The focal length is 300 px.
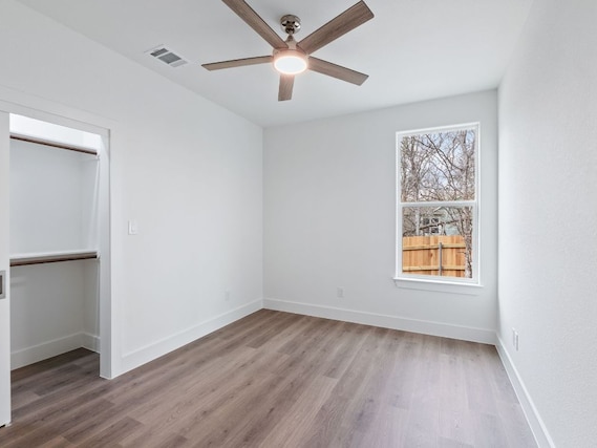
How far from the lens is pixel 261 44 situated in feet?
7.89

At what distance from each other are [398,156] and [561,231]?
7.87 ft

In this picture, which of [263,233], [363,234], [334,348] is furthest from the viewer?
[263,233]

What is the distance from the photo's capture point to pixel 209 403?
7.24ft

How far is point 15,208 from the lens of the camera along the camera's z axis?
9.21ft

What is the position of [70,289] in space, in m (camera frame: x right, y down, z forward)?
(-2.35, 0.68, 3.20)

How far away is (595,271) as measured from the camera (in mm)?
1106

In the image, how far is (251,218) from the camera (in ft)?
14.2

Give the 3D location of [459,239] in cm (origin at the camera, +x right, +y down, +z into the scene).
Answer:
(189, 19, 340)

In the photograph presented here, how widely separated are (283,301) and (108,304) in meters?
2.31

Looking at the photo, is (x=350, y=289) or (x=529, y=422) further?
(x=350, y=289)

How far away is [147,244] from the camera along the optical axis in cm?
290

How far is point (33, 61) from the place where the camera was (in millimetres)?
2123

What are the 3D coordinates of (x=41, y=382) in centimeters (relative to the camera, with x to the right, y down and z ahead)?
(-209, 130, 253)

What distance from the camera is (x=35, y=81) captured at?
2.14 m

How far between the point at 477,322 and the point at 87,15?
4400 mm

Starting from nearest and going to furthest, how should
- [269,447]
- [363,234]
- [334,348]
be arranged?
[269,447]
[334,348]
[363,234]

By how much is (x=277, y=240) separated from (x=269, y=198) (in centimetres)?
65

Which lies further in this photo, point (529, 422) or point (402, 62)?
point (402, 62)

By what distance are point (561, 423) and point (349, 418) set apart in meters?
1.17

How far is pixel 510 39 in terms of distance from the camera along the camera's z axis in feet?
7.32

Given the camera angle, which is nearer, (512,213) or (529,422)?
(529,422)

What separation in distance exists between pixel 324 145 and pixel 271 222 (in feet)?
4.55
